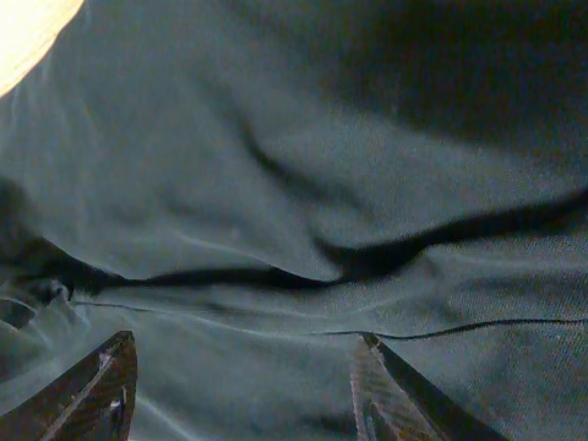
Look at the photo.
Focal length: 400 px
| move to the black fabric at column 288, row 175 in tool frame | Right by 20 mm, up by 12 mm and forward by 107 mm. |
